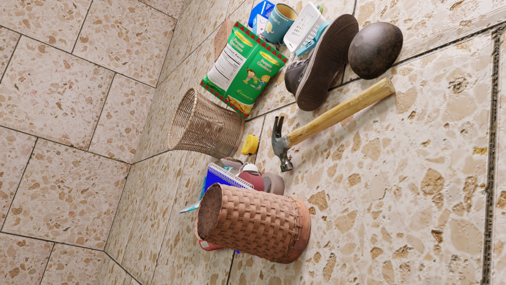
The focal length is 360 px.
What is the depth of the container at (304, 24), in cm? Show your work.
Endpoints: (318, 9), (289, 50)
Actual size ≈ 14.0 cm
Size in the image = √((318 − 289)² + (50 − 9)²) = 50 px
Depth = focal length × actual size ÷ size in the image = 360 × 14.0 ÷ 50 = 100.8 cm
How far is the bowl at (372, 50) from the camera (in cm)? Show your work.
Endpoints: (375, 22), (375, 78)
Actual size ≈ 11.5 cm
Size in the image = 78 − 22 = 56 px
Depth = focal length × actual size ÷ size in the image = 360 × 11.5 ÷ 56 = 73.9 cm
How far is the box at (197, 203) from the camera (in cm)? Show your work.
Endpoints: (223, 166), (184, 212)
Actual size ≈ 19.8 cm
Size in the image = √((223 − 184)² + (212 − 166)²) = 60 px
Depth = focal length × actual size ÷ size in the image = 360 × 19.8 ÷ 60 = 118.8 cm
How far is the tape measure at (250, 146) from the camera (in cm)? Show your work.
Endpoints: (253, 134), (247, 155)
Actual size ≈ 6.5 cm
Size in the image = √((253 − 247)² + (155 − 134)²) = 22 px
Depth = focal length × actual size ÷ size in the image = 360 × 6.5 ÷ 22 = 106.4 cm
